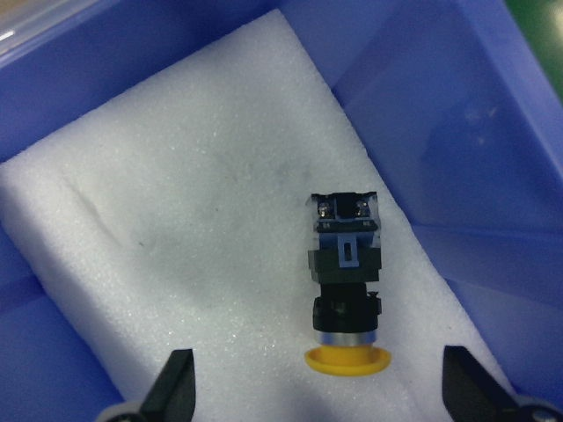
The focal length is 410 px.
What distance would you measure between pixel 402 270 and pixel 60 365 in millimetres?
166

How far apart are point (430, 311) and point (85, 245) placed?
17.8 cm

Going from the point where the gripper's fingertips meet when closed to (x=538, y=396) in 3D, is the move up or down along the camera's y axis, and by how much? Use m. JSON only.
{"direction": "down", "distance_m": 0.034}

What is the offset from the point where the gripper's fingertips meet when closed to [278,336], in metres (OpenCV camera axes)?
(-0.015, 0.005, 0.044)

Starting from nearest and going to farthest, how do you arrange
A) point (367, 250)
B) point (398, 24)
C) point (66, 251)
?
point (398, 24), point (367, 250), point (66, 251)

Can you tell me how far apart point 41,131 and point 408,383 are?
0.220m

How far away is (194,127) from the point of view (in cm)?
20.3

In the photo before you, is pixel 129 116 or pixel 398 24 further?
pixel 129 116

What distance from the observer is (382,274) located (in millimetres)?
212

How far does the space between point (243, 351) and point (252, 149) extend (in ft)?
0.330

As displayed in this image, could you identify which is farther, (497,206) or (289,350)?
(289,350)

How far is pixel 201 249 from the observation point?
7.93 inches

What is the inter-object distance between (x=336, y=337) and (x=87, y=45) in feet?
0.513

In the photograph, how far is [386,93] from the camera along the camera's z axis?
16.3 cm

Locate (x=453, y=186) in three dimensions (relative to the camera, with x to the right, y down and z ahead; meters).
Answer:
(0.066, -0.010, 0.159)

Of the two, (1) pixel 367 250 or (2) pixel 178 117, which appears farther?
(2) pixel 178 117

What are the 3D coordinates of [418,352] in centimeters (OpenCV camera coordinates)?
(7.0, 7.3, 21.4)

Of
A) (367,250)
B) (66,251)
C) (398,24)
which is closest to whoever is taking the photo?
(398,24)

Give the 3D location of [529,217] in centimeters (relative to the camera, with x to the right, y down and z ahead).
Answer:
(7.7, 0.2, 12.8)

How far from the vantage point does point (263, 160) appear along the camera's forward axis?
0.675ft

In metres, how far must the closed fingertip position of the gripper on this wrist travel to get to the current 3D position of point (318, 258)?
0.041

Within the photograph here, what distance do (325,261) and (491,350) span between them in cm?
11.6

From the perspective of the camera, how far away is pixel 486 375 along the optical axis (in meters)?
0.122

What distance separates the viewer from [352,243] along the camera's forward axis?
0.174m

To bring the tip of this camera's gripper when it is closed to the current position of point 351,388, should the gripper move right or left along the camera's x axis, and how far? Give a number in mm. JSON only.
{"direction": "right", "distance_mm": 22}

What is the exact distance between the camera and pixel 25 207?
0.194 m

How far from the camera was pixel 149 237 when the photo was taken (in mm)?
199
